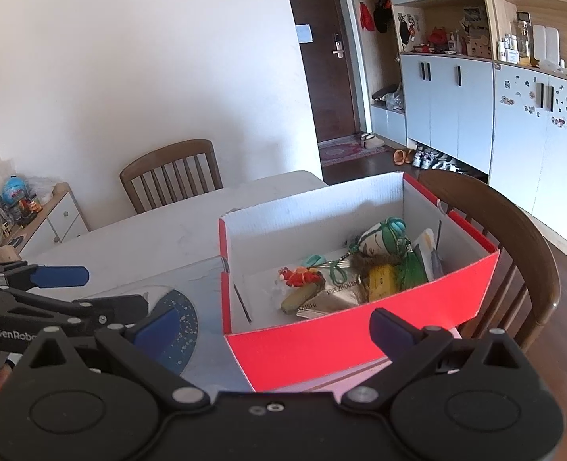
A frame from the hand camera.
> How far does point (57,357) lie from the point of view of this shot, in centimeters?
6.3 cm, roughly.
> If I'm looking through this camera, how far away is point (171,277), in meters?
0.485 m.
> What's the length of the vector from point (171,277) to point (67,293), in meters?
Around 0.273 m, point to point.
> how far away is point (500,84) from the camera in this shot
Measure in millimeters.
That's 1289 mm.
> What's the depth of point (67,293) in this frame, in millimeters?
Around 499 mm.
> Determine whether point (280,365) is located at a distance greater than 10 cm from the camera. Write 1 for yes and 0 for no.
1
